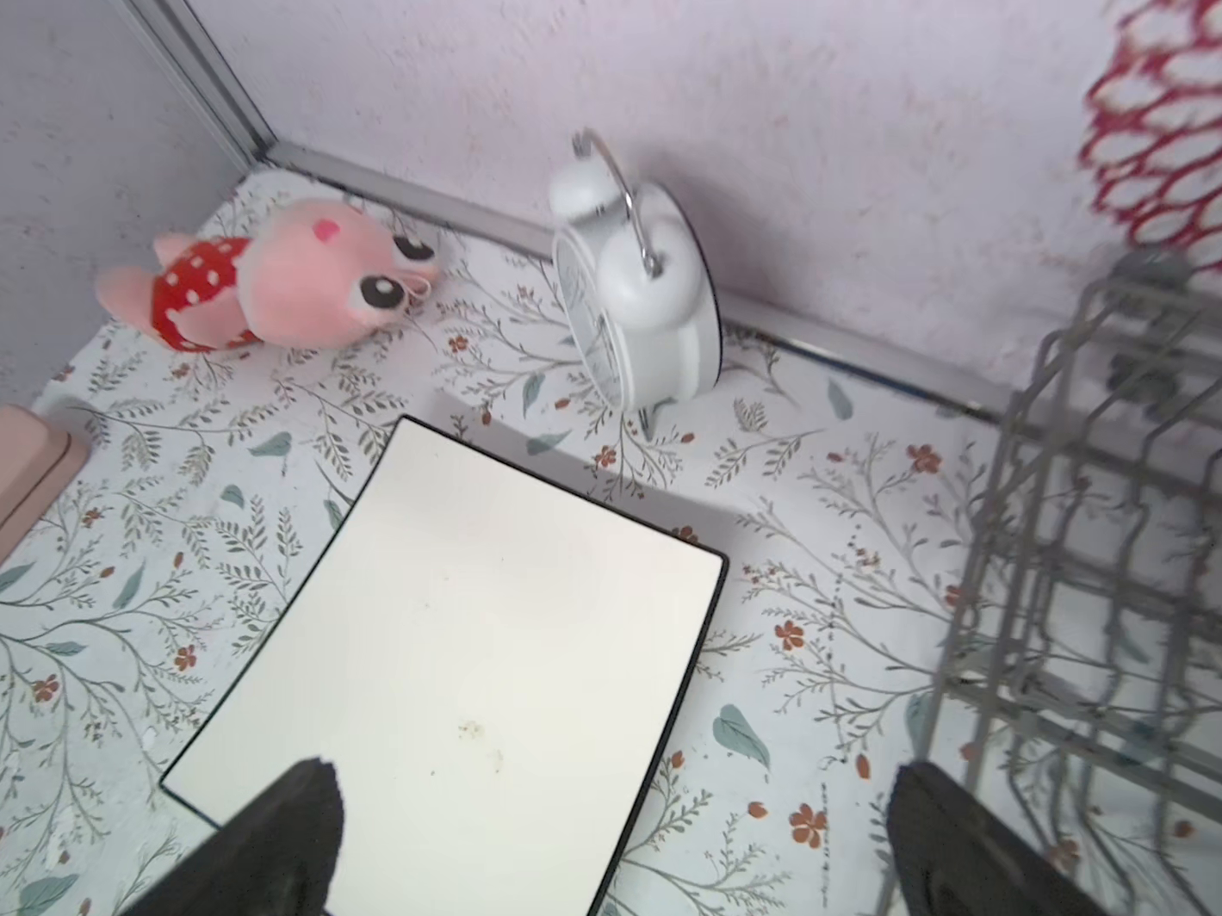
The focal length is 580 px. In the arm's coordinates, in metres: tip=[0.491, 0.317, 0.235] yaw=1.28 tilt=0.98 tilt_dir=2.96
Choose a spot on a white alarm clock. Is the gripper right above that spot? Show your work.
White alarm clock: at (632, 273)
Spot straight below the gripper: (680, 799)
Error right in the picture ≈ -0.003 m
Error up in the picture ≈ 0.191 m
Picture right, in the arm's axes = (cos(yaw), sin(yaw)) = (cos(1.28), sin(1.28)) = (0.287, 0.958)
Picture up, in the arm's axes = (-sin(yaw), cos(yaw)) = (-0.958, 0.287)
Move = error right × picture right + error up × picture up = -0.003 × (0.287, 0.958) + 0.191 × (-0.958, 0.287) = (-0.184, 0.052) m
Goal = tip + move = (0.491, 0.317) + (-0.184, 0.052) = (0.307, 0.369) m
Length of the move = √((-0.184)² + 0.052²) = 0.191 m
Lined up (within 0.02 m)? 0.191 ≥ 0.02, so no
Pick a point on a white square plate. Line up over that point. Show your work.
White square plate: at (477, 657)
Spot straight below the gripper: (680, 799)
Error right in the picture ≈ -0.105 m
Error up in the picture ≈ 0.064 m
Picture right, in the arm's axes = (cos(yaw), sin(yaw)) = (cos(1.28), sin(1.28)) = (0.287, 0.958)
Picture up, in the arm's axes = (-sin(yaw), cos(yaw)) = (-0.958, 0.287)
Move = error right × picture right + error up × picture up = -0.105 × (0.287, 0.958) + 0.064 × (-0.958, 0.287) = (-0.091, -0.082) m
Goal = tip + move = (0.491, 0.317) + (-0.091, -0.082) = (0.400, 0.235) m
Length of the move = √((-0.091)² + (-0.082)²) = 0.122 m
Lined up already (within 0.02 m)? 0.122 ≥ 0.02, so no
